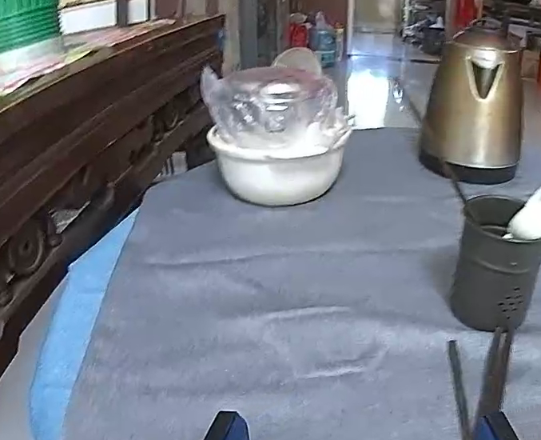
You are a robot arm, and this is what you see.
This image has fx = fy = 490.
estimated depth of pixel x=125, y=438 ... 327 millimetres.
pixel x=515, y=382 depth value ... 342 millimetres.
pixel x=505, y=9 depth estimate ... 3613 millimetres.
closer to camera (pixel x=366, y=36 vs pixel x=87, y=430) ... Pixel x=87, y=430.
farther from camera (pixel x=484, y=235 vs pixel x=141, y=102) ... Pixel x=141, y=102.
